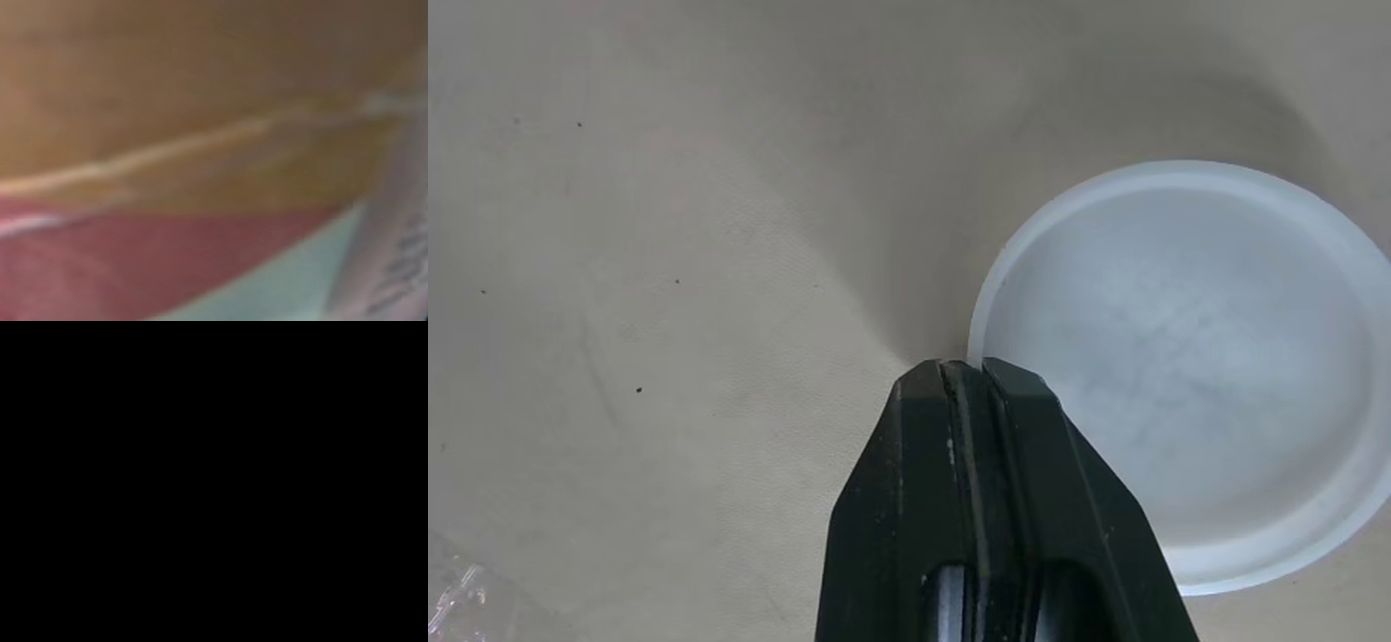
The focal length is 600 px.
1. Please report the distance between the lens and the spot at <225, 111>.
0.048 m
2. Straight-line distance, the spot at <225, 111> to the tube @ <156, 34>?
0.008 m
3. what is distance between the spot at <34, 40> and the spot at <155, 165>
0.014 m
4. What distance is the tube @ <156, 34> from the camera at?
0.044 m
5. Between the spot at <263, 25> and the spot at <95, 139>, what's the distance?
0.016 m
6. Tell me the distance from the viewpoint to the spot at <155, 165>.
0.049 m
